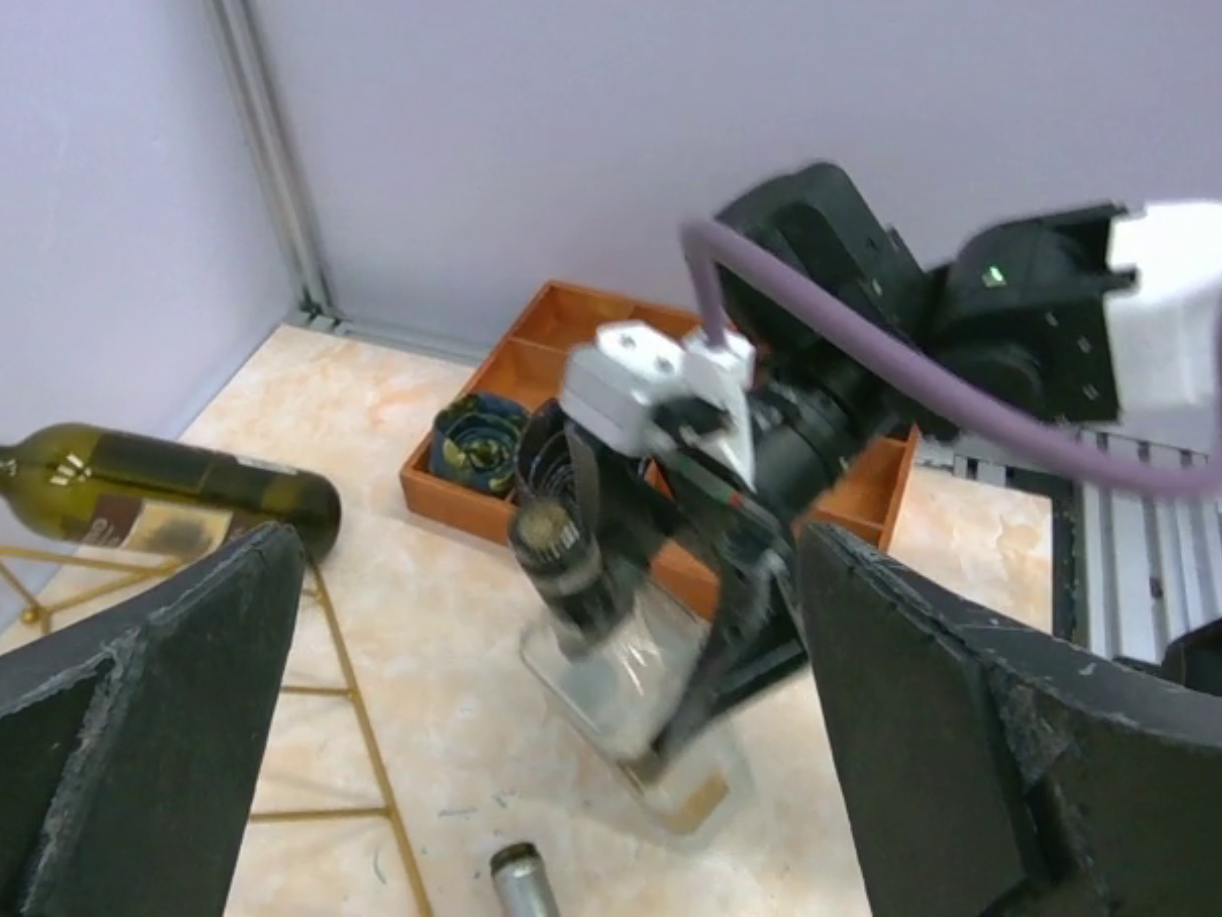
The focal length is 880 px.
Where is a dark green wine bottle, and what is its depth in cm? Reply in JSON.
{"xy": [106, 487], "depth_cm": 52.8}
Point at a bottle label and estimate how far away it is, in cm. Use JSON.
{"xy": [142, 524], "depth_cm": 54.3}
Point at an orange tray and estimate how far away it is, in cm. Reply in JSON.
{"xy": [570, 310], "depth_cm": 81.3}
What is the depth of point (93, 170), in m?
0.648
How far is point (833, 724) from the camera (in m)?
0.132
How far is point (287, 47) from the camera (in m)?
0.739
